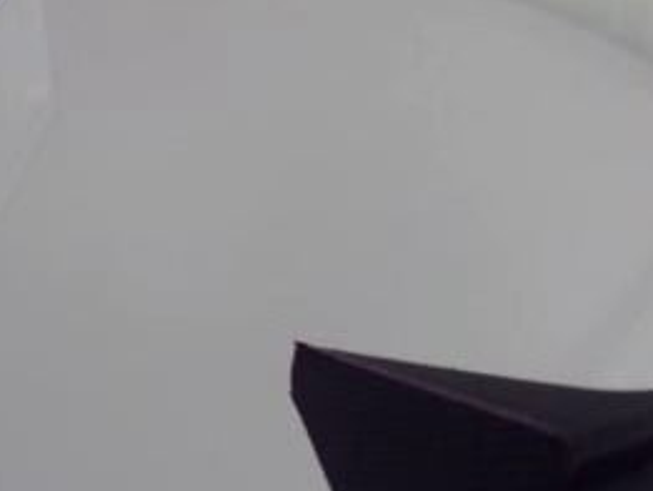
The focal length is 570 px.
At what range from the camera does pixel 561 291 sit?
361 millimetres

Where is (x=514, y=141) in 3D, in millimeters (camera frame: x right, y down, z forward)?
(160, -80, 450)

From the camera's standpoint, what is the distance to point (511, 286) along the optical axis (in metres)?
0.357

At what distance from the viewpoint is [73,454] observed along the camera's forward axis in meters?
0.250

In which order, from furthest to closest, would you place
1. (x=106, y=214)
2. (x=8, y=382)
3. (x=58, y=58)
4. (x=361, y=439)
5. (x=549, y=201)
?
(x=58, y=58)
(x=549, y=201)
(x=106, y=214)
(x=8, y=382)
(x=361, y=439)

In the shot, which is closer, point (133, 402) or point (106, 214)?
point (133, 402)

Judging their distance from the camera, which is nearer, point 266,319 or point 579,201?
point 266,319

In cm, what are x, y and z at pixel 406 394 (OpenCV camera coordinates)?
(1.2, 2.0, 7.6)

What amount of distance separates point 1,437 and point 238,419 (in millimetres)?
124

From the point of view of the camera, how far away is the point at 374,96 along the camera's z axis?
0.460 m

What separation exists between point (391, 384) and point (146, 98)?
40.3 centimetres

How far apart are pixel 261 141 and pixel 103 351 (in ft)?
0.636

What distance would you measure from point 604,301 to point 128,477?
12.41 inches

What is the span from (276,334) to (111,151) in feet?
0.610

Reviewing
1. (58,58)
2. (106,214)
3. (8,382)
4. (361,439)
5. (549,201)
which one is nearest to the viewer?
(361,439)

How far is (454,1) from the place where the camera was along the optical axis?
59.9 cm

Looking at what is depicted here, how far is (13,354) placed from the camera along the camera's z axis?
10.90 inches

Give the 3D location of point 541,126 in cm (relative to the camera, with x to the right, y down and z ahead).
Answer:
(19.5, -9.6, 46.9)

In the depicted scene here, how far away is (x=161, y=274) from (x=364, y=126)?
0.198m

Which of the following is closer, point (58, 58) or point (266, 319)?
point (266, 319)

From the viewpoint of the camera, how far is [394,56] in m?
0.504

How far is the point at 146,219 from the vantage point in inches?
13.76

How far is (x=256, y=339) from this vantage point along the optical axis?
1.014ft
